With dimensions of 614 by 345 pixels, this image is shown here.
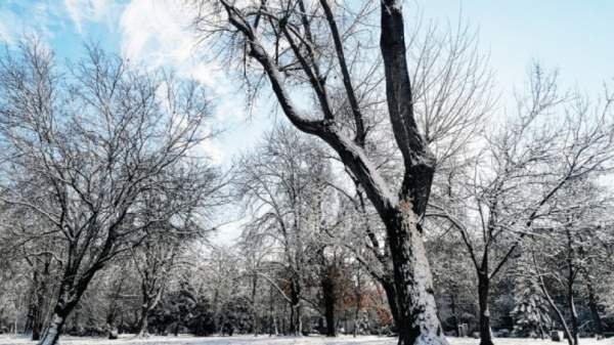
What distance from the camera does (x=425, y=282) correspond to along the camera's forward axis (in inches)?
163

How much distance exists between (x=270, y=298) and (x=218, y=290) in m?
5.87

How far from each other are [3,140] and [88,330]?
35464mm

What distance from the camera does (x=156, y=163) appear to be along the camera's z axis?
438 inches

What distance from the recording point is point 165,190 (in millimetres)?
10750

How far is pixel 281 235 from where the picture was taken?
20.4 m

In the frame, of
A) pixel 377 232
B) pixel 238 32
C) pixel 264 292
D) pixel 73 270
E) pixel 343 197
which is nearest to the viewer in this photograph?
pixel 238 32

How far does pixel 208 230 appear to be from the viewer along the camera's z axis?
36.7 ft

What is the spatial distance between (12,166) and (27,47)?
3.37m

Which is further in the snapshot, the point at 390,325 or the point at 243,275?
the point at 390,325

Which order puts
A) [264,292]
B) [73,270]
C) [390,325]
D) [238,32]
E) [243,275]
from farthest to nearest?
[264,292] > [390,325] > [243,275] > [73,270] > [238,32]

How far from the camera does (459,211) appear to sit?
39.1 feet

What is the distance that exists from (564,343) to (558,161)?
36.6ft

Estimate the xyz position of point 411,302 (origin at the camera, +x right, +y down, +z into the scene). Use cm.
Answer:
(111, 137, 403)

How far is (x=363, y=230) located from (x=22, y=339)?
19.7 metres

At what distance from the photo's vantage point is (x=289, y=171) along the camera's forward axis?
20375 millimetres

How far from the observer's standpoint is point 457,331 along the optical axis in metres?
32.7

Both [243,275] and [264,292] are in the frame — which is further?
[264,292]

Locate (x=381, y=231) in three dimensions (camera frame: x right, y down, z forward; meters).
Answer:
(2.33, 1.86, 11.96)

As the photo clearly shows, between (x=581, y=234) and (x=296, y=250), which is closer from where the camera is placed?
(x=581, y=234)

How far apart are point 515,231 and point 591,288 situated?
17.6m

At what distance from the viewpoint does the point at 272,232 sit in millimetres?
20219

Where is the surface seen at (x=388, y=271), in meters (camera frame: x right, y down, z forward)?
(2.35, 2.87, 11.02)
